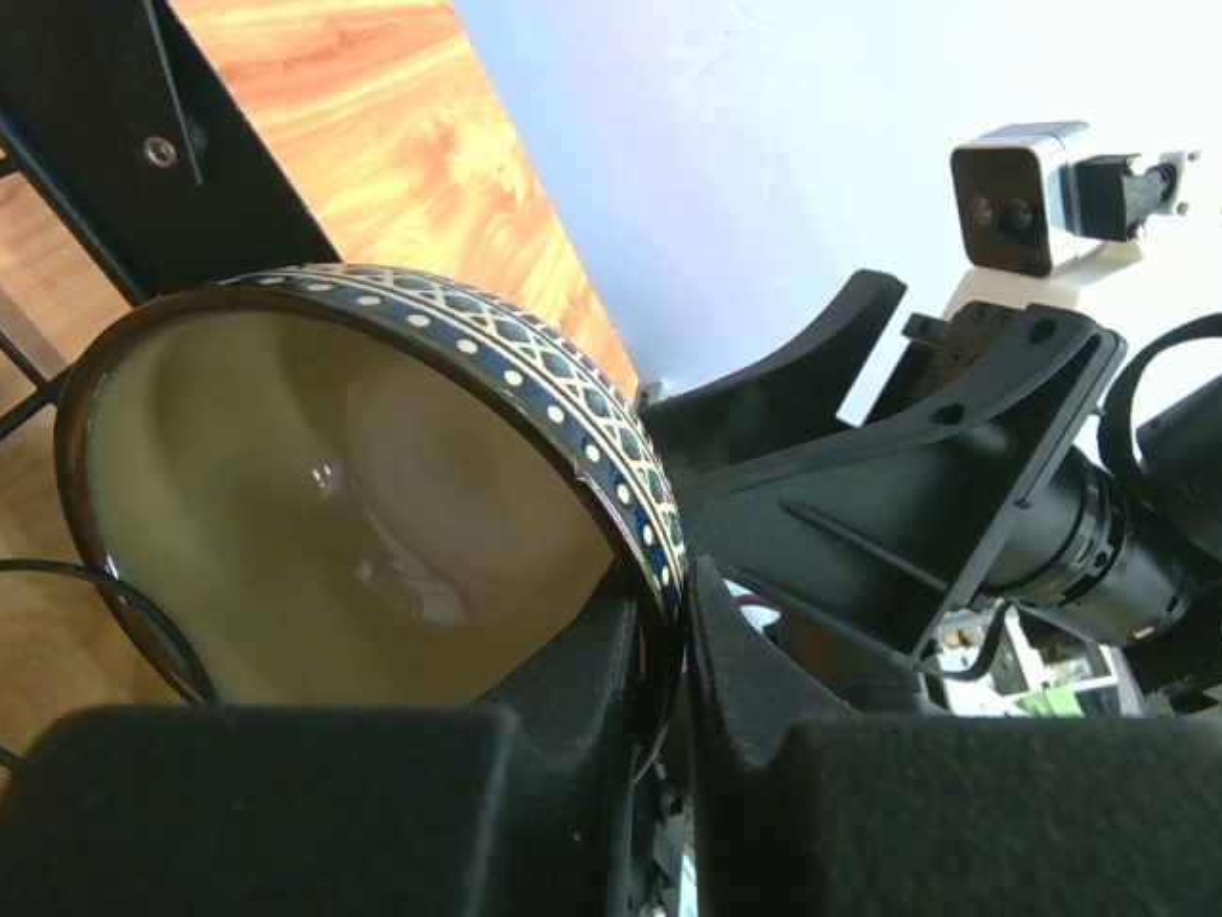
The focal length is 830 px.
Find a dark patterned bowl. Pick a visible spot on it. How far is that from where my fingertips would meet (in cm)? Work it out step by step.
Where the fingertips would meet: pixel (663, 569), depth ~ 14.9 cm
Dark patterned bowl: pixel (340, 428), depth ~ 14.9 cm
Forward = object depth - fingertip depth = 14.9 - 14.9 = 0.0 cm
Right of the fingertips ~ -5.8 cm
Down from the fingertips ~ -2.5 cm
Distance = sqrt(forward**2 + right**2 + down**2) = sqrt(0.0**2 + (-5.8)**2 + (-2.5)**2) = 6.3 cm
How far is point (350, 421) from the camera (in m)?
0.15
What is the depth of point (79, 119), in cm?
15.4
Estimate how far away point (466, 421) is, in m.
0.14
